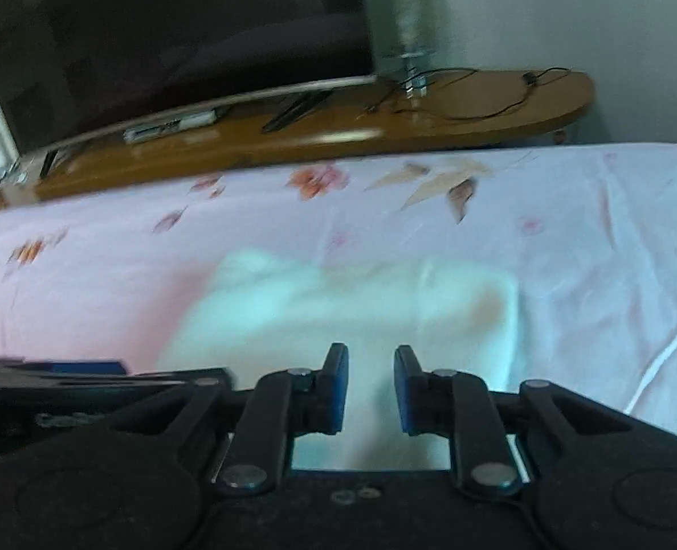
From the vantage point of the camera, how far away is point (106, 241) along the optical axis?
432 millimetres

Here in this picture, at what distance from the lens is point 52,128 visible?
100.1 cm

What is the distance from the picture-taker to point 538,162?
0.391 metres

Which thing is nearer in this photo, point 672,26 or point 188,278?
point 188,278

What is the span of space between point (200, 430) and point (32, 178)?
1.446 meters

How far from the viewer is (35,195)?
995mm

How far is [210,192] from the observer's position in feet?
1.531

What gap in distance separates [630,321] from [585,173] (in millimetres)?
198

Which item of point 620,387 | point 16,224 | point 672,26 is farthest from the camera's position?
point 672,26

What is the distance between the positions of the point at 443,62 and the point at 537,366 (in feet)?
3.144

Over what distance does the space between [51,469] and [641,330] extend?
28.9 cm

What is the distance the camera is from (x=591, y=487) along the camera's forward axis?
0.048m

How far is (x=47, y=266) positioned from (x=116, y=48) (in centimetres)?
70.4

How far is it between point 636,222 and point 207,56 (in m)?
0.879

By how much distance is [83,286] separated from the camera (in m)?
0.368

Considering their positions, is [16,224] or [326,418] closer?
[326,418]

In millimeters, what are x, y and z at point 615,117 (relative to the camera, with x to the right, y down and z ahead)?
(752, -429, 923)

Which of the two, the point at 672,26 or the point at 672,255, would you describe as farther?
the point at 672,26

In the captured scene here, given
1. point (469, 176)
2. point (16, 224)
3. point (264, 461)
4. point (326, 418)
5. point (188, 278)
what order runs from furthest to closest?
point (16, 224) → point (469, 176) → point (188, 278) → point (326, 418) → point (264, 461)

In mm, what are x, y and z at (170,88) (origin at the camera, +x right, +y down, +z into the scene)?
(-410, -435, 885)

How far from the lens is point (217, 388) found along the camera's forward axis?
0.091 metres

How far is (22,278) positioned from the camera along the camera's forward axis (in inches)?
16.10

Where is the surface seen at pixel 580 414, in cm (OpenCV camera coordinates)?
(4.9, 2.9, 7.3)
